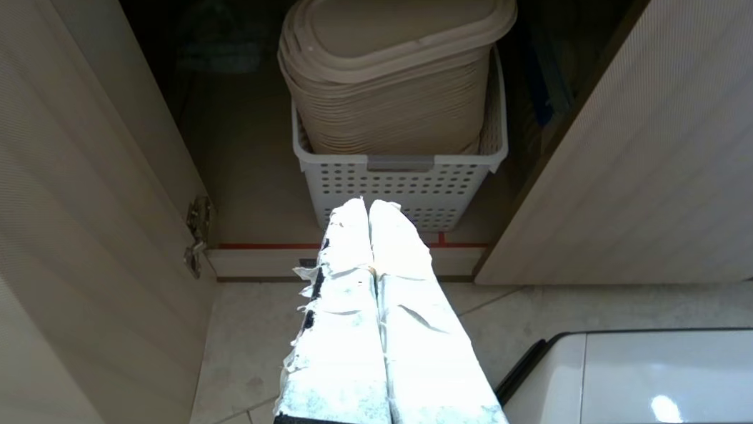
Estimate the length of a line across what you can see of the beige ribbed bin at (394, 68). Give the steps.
True span ≈ 22.6 cm
Edges: (281, 68), (488, 68)
Span in the image = 488 - 281 = 207 px
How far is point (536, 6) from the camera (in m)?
0.619
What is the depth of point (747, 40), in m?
0.313
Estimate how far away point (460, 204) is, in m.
0.639
